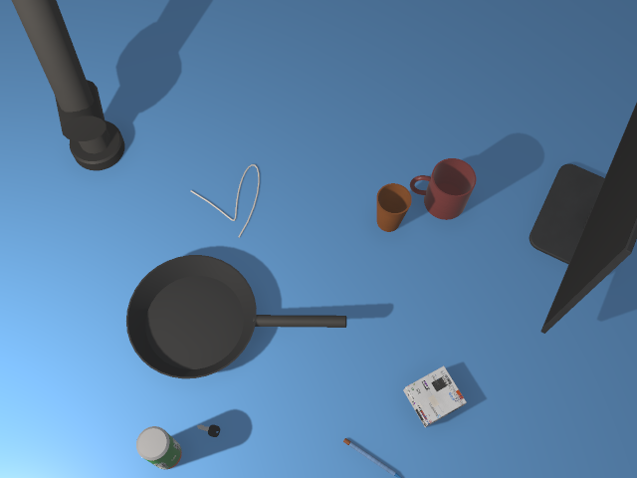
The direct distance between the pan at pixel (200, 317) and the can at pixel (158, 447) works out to 1 foot.
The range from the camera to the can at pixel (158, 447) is 4 feet.
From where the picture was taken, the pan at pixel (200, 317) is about 4 feet away.
